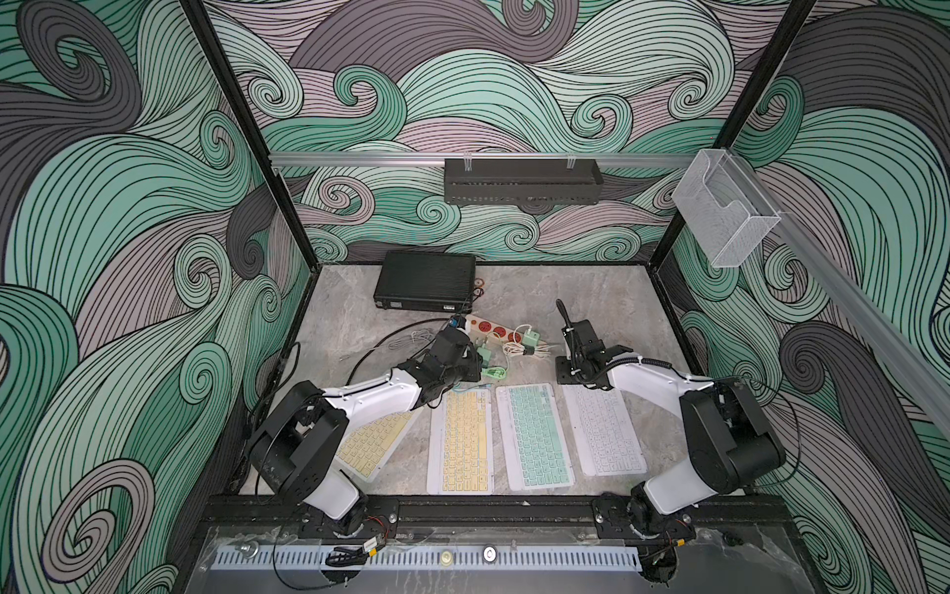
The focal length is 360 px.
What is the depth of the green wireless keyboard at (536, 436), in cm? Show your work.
Opposite edges: (527, 383), (544, 489)
True span ~ 24.3 cm
Span in the image = sqrt((544 - 527)**2 + (489 - 383)**2) = 107 px
Distance = focal length * true span / span in the image = 360 * 24.3 / 107 = 81.8 cm
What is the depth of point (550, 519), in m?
0.762
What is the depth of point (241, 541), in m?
0.722
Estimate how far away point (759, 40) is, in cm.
77.8
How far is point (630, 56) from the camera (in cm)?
80.8
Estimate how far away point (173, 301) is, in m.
0.691
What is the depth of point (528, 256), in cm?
126.8
